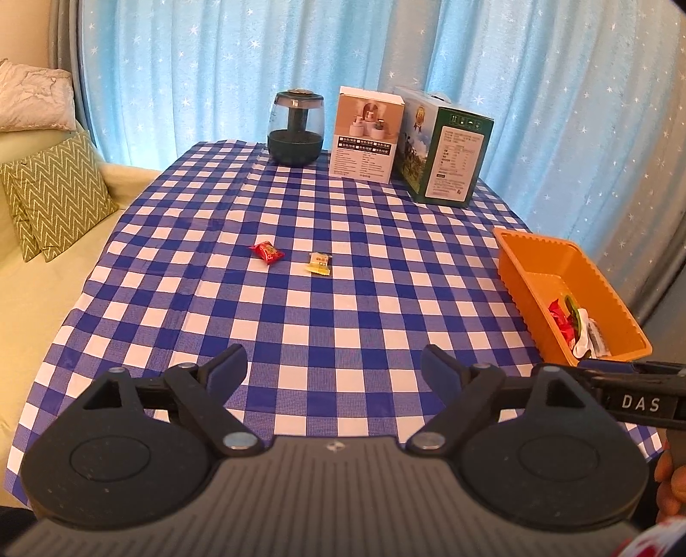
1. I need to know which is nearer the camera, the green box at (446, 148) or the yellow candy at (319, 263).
The yellow candy is closer.
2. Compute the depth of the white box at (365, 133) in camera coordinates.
Somewhere near 0.610 m.
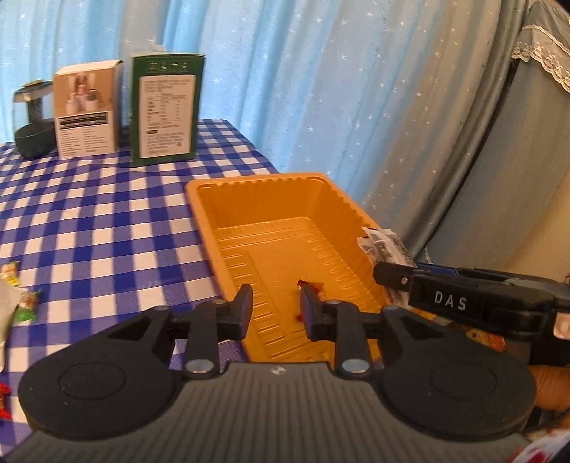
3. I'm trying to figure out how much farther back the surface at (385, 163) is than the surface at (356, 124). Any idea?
It's 0.201 m farther away.
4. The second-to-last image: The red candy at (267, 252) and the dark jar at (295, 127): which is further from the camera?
The dark jar is farther.
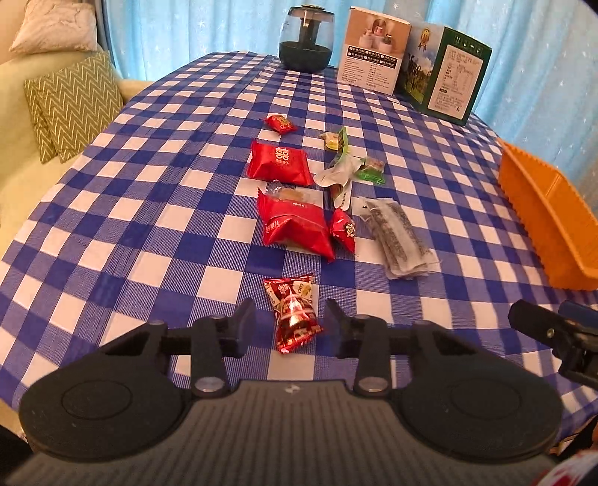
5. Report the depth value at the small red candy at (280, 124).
It's roughly 0.334 m from the lens.
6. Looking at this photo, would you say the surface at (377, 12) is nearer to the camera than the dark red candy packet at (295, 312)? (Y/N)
N
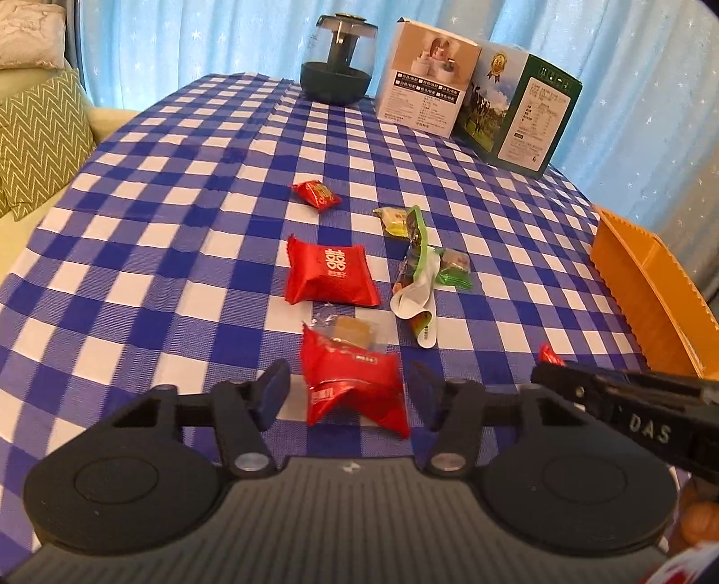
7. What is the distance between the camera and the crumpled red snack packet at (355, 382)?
Around 0.152 m.
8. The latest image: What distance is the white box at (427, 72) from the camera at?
I'd say 0.457 m.
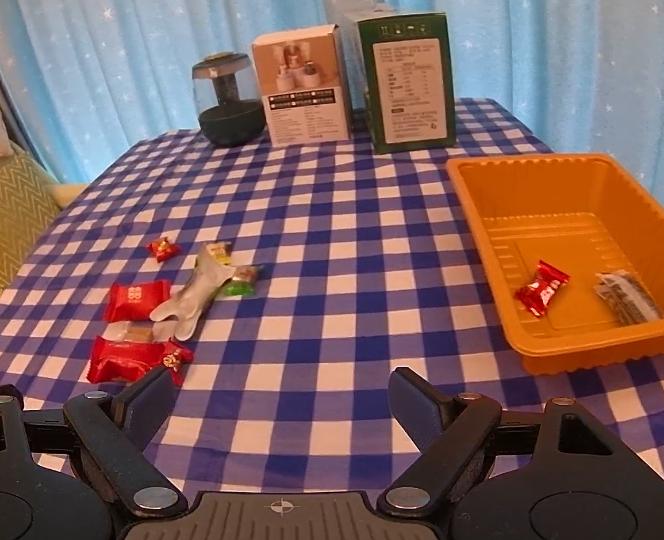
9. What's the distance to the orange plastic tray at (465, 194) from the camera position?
0.388 m, roughly.
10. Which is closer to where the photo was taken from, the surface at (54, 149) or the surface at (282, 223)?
Should be the surface at (282, 223).
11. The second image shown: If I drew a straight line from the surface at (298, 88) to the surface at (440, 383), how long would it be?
They're about 0.830 m apart.
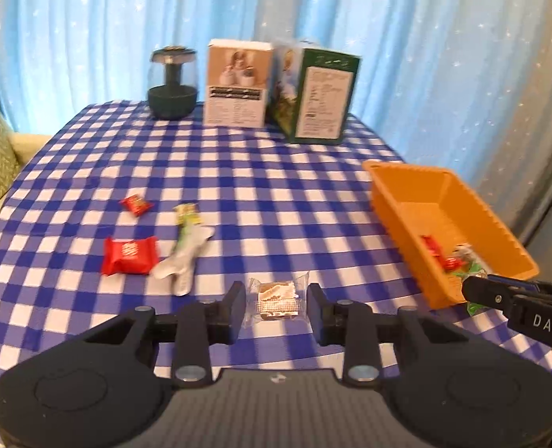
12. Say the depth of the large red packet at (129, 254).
I'd say 0.293 m.
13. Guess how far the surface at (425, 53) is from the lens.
0.720 m.
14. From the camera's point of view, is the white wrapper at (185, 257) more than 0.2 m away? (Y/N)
Y
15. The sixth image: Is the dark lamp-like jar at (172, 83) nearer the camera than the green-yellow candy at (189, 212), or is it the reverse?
The green-yellow candy is nearer the lens.
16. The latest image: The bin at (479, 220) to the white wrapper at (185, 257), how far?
About 0.459 m apart.
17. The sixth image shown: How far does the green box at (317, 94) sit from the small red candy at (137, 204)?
The distance is about 0.391 m.
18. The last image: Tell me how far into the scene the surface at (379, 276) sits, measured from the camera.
Somewhere near 0.358 m.
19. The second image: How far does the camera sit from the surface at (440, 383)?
I'd estimate 0.047 m.
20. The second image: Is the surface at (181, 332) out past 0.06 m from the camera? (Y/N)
Y
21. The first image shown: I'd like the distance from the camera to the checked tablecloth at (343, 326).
The camera is 0.365 m from the checked tablecloth at (343, 326).
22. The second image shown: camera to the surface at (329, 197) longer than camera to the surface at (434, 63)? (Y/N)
N
